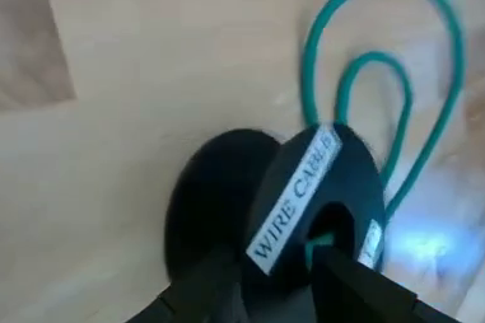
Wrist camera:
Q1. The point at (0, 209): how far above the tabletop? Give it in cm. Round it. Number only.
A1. 0

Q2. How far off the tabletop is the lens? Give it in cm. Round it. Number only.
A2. 10

